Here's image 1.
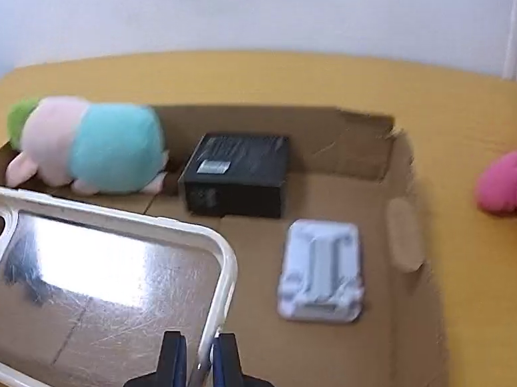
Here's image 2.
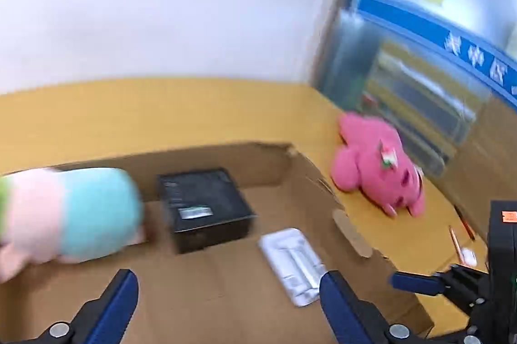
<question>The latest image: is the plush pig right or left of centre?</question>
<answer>left</answer>
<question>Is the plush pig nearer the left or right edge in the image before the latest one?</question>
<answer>left</answer>
